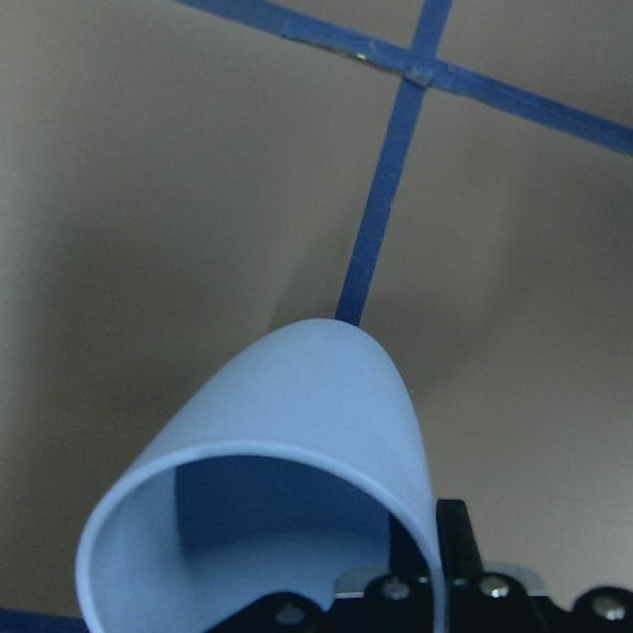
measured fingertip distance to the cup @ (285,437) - 6.2 centimeters
